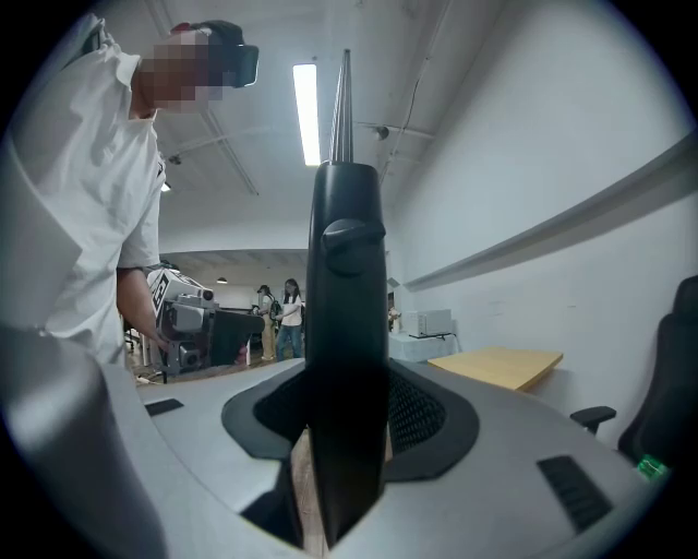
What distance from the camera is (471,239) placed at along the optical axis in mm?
1367

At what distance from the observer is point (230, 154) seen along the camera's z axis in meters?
1.919

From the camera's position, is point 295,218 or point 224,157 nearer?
point 224,157

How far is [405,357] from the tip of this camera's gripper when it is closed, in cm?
165.6

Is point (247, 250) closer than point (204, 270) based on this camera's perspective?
Yes

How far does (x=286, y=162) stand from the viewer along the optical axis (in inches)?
93.21

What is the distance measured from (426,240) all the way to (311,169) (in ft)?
7.563

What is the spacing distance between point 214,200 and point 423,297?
4802mm

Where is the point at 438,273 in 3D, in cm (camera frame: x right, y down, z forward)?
(117.8, -6.7, 202.8)

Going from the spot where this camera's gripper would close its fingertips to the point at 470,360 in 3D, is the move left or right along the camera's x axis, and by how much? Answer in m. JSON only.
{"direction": "right", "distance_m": 0.794}

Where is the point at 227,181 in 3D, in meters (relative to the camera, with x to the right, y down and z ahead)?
(-2.505, -1.979, 2.620)

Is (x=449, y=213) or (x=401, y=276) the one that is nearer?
(x=449, y=213)

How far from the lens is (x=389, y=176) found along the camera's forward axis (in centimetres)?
250.9

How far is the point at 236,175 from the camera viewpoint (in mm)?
2496

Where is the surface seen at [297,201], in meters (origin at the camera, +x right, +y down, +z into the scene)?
(-1.131, -1.652, 3.252)

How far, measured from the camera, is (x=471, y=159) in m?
1.164

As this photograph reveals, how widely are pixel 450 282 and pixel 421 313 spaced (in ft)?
1.871

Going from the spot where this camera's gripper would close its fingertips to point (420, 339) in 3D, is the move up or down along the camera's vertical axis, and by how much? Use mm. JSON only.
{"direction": "down", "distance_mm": 565}

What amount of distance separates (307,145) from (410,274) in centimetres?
242.8

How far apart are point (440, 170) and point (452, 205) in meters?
0.534

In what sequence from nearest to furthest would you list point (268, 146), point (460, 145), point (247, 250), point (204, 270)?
point (460, 145) < point (268, 146) < point (247, 250) < point (204, 270)

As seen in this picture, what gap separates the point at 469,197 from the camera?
4.302ft

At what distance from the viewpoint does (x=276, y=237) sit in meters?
3.123

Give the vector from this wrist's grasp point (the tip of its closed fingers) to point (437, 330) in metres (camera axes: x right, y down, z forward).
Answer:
(0.961, 0.509, 1.518)

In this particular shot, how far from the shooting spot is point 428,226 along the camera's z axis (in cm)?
212.0

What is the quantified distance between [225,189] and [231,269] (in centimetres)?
325.2

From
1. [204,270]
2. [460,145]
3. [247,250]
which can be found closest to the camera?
[460,145]
